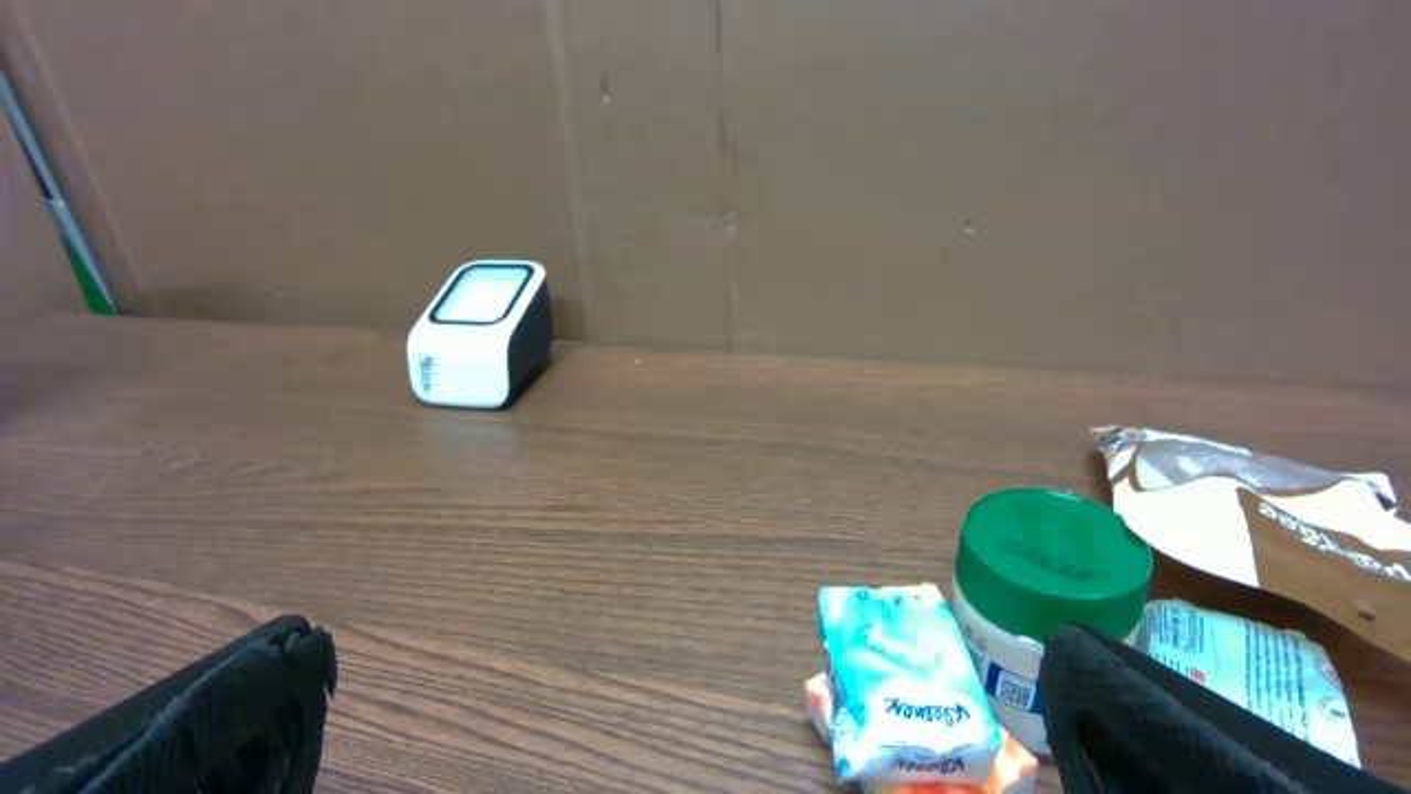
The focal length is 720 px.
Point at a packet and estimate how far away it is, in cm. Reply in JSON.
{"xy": [913, 720], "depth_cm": 23.9}
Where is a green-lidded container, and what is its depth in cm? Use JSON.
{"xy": [1050, 559], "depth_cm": 26.1}
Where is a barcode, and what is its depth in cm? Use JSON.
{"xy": [1017, 691], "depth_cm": 26.1}
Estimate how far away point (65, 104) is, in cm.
78.3
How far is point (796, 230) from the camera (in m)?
0.596
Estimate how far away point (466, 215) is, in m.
0.686
